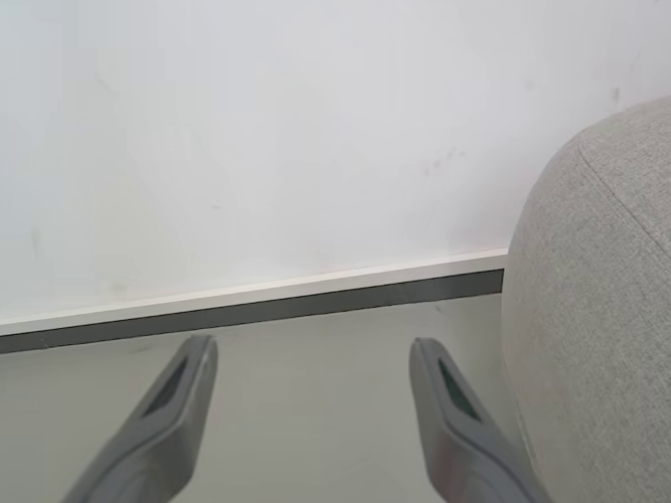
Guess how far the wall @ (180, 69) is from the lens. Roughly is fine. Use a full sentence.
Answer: Relative to the camera, the wall @ (180, 69) sits at a depth of 57 centimetres.
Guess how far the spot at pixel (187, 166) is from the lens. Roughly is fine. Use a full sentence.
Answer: Relative to the camera, the spot at pixel (187, 166) sits at a depth of 63 centimetres.
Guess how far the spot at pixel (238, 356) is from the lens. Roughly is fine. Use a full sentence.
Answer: Relative to the camera, the spot at pixel (238, 356) sits at a depth of 70 centimetres.
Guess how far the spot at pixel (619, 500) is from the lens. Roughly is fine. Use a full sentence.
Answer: Relative to the camera, the spot at pixel (619, 500) sits at a depth of 21 centimetres.
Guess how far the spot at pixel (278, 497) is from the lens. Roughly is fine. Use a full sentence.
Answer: Relative to the camera, the spot at pixel (278, 497) sits at a depth of 51 centimetres.
